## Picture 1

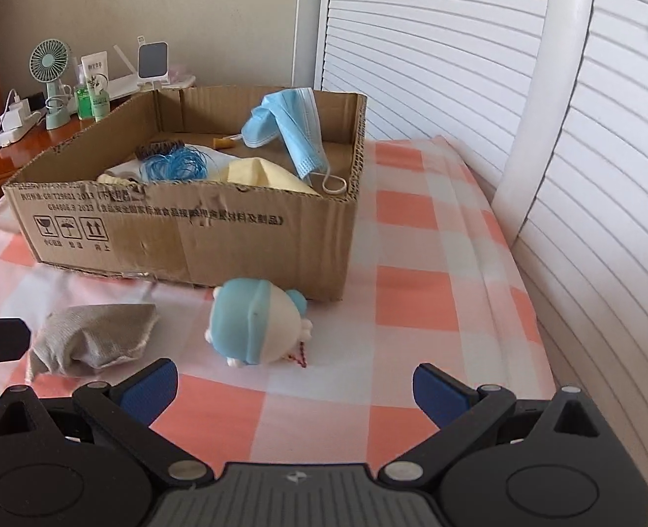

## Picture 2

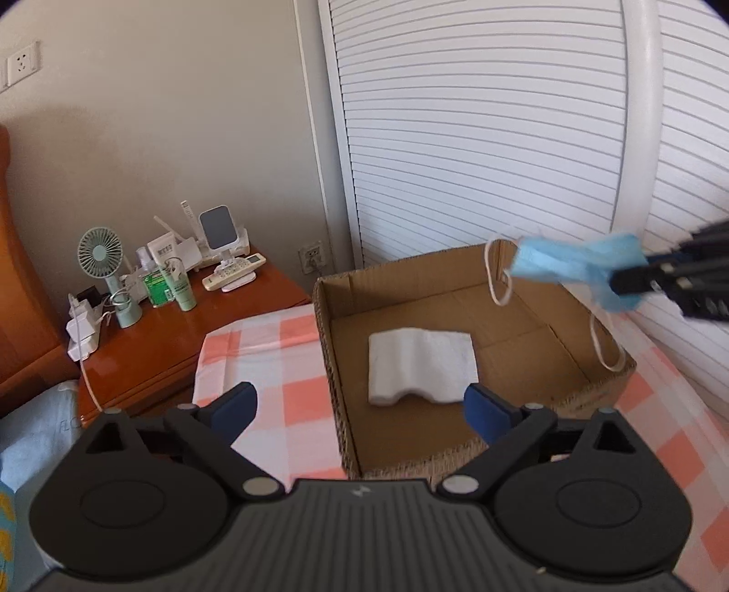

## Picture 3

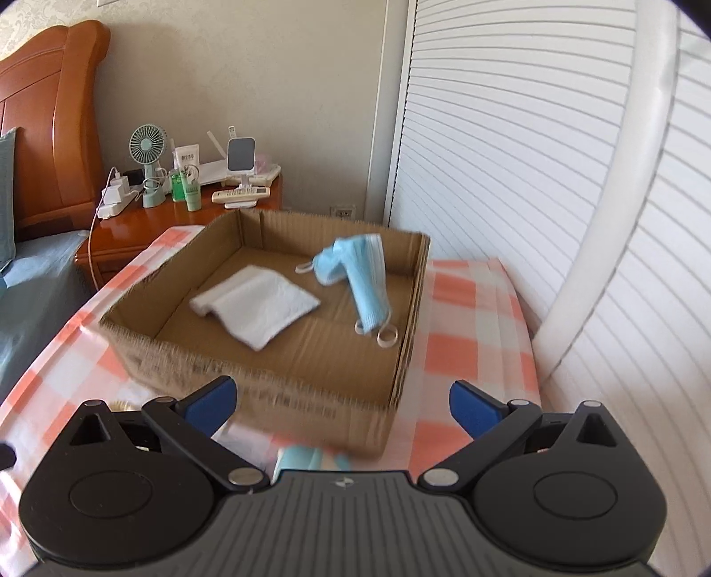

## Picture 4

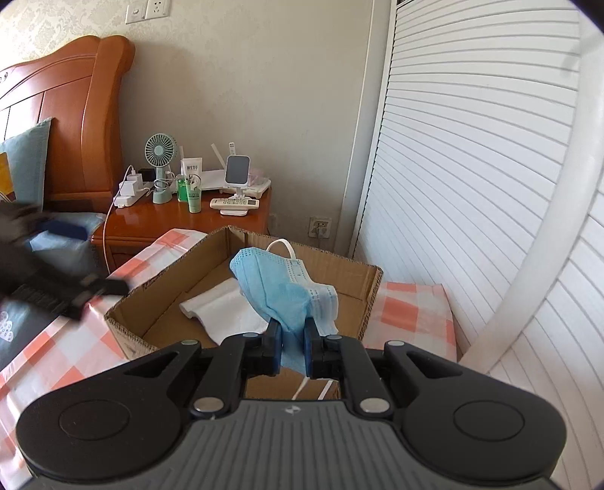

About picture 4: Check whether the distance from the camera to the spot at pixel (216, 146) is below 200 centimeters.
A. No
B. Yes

B.

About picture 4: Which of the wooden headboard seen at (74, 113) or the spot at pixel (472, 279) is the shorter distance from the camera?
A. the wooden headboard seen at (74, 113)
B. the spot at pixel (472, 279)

B.

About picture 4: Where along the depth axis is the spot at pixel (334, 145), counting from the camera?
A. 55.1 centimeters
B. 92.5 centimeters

B.

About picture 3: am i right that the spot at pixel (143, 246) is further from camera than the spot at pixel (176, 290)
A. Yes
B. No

A.

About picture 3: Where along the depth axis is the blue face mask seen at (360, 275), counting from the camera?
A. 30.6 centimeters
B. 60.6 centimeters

A.

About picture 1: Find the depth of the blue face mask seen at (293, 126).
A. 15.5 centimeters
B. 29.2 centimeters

B.

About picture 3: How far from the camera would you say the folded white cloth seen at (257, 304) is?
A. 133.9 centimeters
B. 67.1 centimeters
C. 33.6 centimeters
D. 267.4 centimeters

C.

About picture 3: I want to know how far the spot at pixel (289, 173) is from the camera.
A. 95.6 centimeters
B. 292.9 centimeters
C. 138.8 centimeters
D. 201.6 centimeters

A.

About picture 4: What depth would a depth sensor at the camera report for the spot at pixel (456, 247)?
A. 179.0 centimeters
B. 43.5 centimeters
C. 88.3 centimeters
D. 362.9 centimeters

B.

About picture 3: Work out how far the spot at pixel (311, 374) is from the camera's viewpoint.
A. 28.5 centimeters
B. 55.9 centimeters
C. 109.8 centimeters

A.

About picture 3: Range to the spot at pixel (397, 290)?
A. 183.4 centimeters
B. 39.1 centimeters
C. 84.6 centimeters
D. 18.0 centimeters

B.

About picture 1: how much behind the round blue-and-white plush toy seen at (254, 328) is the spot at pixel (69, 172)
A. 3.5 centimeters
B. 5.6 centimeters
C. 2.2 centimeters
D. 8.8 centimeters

D.

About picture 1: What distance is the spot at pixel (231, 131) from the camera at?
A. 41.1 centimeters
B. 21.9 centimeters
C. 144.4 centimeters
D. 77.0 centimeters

A.

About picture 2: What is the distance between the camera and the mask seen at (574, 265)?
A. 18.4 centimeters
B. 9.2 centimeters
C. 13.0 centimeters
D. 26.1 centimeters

A.

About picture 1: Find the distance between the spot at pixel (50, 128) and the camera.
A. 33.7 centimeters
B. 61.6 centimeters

B.

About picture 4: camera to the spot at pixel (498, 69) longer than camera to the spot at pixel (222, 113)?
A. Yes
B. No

B.

